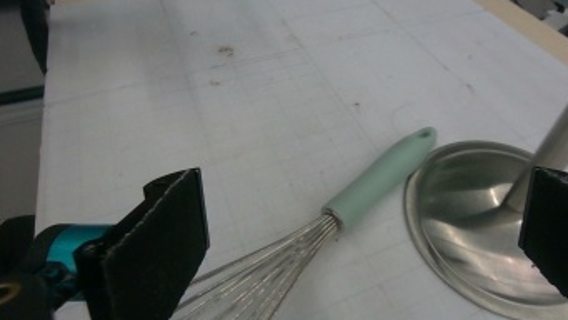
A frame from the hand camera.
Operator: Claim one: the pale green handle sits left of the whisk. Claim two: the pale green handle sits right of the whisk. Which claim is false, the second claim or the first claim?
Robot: The first claim
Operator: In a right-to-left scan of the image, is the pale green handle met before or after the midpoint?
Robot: Before
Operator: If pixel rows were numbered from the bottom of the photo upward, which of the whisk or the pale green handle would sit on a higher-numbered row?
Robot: The pale green handle
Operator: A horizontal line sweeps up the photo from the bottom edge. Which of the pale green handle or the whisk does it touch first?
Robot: The whisk
